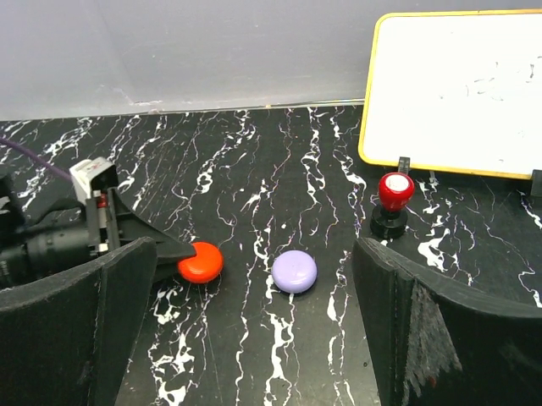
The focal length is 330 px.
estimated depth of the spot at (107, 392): 102 millimetres
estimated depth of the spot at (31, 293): 82 millimetres
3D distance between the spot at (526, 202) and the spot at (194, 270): 396 millimetres
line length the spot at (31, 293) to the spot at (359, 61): 568 millimetres
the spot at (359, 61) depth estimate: 544 millimetres
